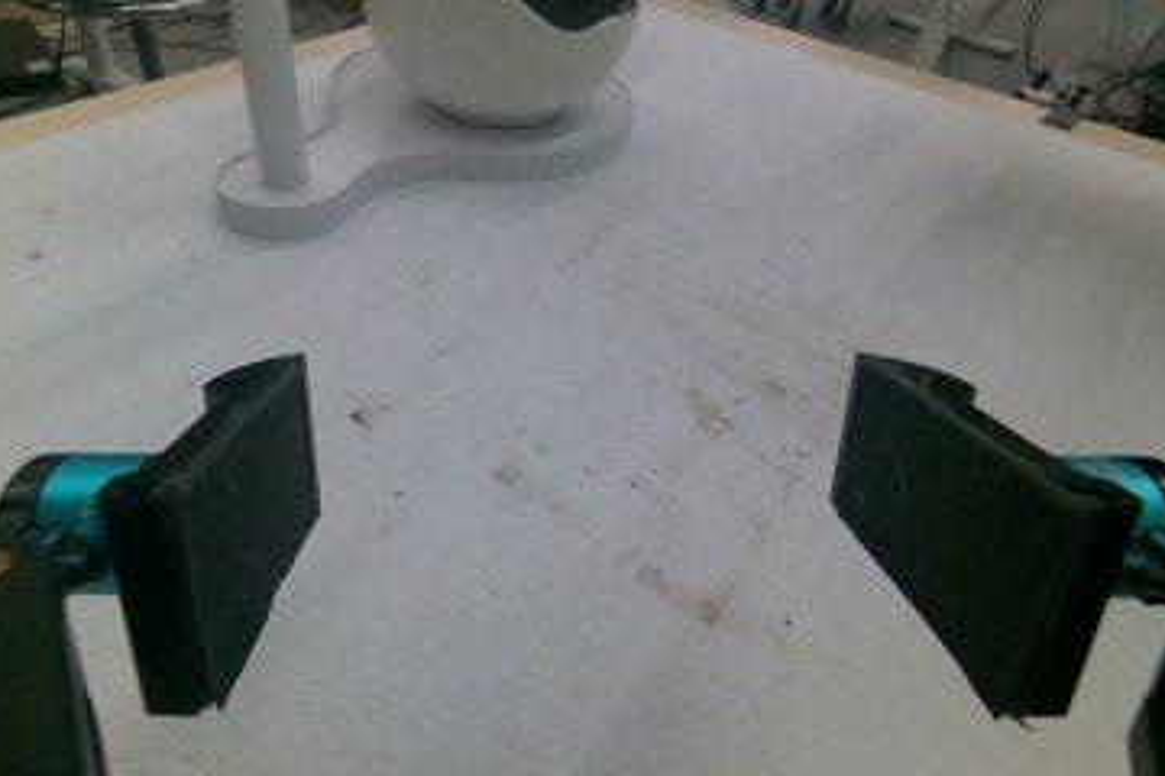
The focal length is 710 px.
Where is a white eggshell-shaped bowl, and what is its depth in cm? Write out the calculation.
Position in the image: (503, 69)
Opposite edges: (389, 63), (616, 63)
Size in the image = 616 - 389 = 227 px
Physical size ≈ 10.8 cm
Depth = focal length × physical size / size in the image = 710 × 10.8 / 227 = 33.8 cm
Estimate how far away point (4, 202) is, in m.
0.29
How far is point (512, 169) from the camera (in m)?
0.34
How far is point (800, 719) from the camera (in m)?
0.17
